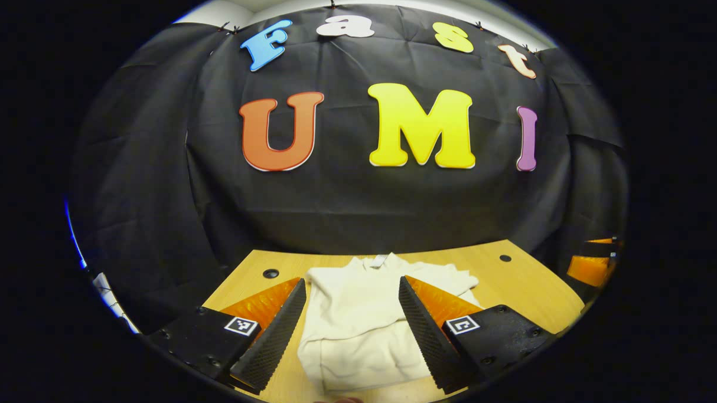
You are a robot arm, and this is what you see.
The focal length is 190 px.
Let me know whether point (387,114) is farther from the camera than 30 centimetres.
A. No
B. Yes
B
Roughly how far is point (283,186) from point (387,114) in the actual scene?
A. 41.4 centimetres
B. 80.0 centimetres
A
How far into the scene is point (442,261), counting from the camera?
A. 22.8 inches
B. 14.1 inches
A
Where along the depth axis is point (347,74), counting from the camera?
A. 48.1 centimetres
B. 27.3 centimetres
A
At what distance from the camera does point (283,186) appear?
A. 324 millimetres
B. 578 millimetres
B
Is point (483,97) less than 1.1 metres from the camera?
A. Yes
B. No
A
